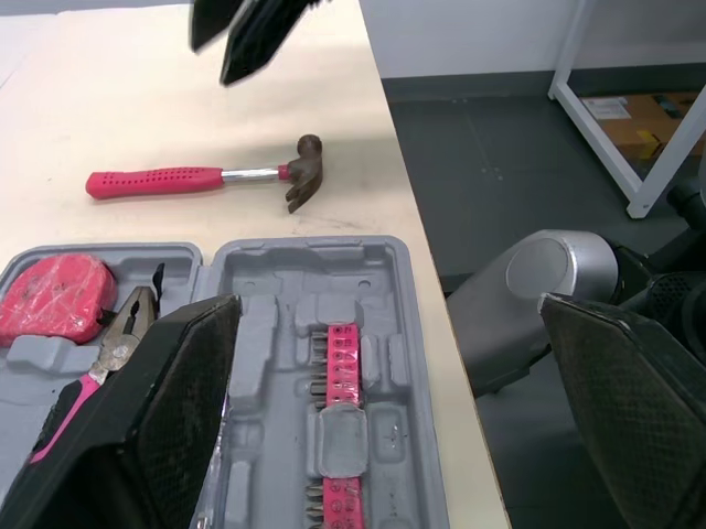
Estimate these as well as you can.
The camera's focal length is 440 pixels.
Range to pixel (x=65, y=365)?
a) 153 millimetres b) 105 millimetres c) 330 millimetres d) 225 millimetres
d
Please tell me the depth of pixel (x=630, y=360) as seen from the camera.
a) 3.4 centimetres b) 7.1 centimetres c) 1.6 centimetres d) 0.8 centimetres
b
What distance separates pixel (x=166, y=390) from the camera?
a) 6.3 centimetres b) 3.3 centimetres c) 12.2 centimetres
a
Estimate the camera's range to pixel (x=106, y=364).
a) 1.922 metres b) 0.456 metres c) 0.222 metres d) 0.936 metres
c
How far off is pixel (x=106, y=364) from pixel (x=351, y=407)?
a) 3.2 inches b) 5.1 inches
b
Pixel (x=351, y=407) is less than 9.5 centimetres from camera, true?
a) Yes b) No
b
